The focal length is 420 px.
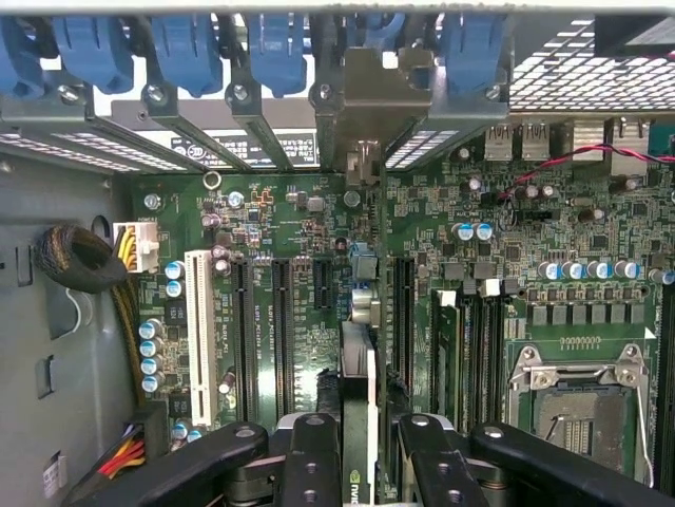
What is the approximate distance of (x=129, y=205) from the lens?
0.207m

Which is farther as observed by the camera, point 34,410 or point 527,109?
point 527,109

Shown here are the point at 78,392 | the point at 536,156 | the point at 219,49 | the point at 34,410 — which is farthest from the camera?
the point at 536,156

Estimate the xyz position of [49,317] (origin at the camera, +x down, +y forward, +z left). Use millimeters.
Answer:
(22, 156, 109)

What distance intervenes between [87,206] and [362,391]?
0.143m

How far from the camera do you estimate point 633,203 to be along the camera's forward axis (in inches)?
8.43

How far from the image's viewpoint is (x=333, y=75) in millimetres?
98

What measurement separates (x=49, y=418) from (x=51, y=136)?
107mm

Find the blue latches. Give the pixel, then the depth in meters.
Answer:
[277, 48], 0.085 meters

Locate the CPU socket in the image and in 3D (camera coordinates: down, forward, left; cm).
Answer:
[578,408], at (8.0, 22.0, -13.0)

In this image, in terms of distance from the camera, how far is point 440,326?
21.2cm

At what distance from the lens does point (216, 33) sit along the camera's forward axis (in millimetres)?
91

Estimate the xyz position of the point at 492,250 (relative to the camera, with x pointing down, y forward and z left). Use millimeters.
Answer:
(-4, 214, -80)

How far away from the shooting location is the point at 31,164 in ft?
0.481

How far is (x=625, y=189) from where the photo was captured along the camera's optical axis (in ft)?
0.678

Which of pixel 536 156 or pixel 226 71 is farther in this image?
pixel 536 156

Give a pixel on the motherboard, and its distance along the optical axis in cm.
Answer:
(294,222), 21.0 cm

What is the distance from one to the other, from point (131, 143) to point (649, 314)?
25.6 centimetres

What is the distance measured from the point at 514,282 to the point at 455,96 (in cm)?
12.6

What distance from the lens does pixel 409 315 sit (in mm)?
212
